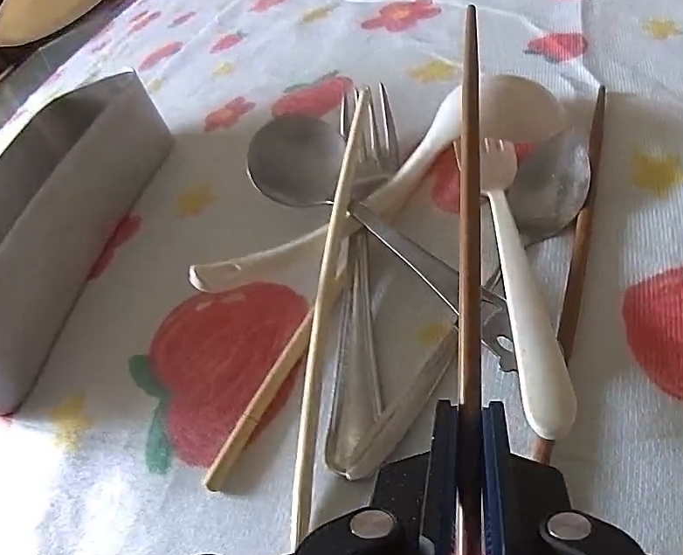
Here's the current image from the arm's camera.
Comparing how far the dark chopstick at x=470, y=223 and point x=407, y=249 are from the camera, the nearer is the dark chopstick at x=470, y=223.
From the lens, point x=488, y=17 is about 303 mm away.
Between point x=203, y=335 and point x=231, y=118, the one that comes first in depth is point x=203, y=335.
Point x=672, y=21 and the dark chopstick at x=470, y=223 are 235 mm apart.
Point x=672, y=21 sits 246 mm from the camera.
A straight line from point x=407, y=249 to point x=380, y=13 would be 248 mm long.
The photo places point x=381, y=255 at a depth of 202 mm.
